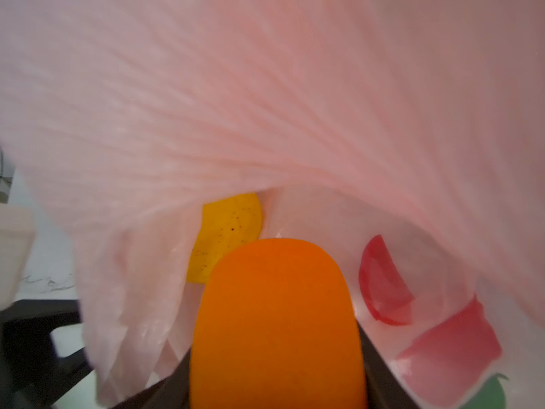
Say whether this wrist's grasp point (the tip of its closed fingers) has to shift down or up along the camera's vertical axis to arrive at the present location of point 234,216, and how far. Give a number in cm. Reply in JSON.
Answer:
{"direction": "up", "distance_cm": 4.1}

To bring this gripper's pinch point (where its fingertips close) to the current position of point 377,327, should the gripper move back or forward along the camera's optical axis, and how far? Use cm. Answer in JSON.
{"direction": "forward", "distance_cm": 4.2}

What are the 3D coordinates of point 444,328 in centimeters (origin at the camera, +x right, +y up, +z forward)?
(9.3, -6.2, 12.2)

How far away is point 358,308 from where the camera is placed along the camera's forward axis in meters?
0.14

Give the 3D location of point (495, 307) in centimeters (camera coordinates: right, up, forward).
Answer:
(11.4, -4.9, 11.5)

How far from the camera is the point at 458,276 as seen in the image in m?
0.12

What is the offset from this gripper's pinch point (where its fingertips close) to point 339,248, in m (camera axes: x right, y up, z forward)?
(0.041, 0.020, 0.057)

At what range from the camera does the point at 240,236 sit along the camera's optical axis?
13.2cm

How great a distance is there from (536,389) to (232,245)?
0.16 metres

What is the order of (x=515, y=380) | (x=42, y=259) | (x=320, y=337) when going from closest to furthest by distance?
1. (x=320, y=337)
2. (x=515, y=380)
3. (x=42, y=259)

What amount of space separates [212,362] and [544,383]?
0.15 meters

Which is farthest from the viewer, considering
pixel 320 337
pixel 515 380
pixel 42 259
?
pixel 42 259

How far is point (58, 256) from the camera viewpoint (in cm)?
29.1

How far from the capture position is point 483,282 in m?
0.12

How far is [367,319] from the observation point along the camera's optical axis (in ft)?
0.47

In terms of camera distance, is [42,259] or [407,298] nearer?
[407,298]

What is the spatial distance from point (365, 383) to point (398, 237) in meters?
0.10

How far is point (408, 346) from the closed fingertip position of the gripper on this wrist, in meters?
0.08

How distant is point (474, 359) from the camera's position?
0.11 metres

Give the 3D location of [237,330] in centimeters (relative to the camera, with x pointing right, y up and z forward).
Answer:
(-0.9, -3.2, 6.4)

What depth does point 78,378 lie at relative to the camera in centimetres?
15.0

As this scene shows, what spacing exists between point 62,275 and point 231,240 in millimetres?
282

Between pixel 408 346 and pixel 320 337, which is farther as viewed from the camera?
pixel 408 346

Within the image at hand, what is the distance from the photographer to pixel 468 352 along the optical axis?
0.379 ft

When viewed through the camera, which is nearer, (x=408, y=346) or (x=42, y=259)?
(x=408, y=346)
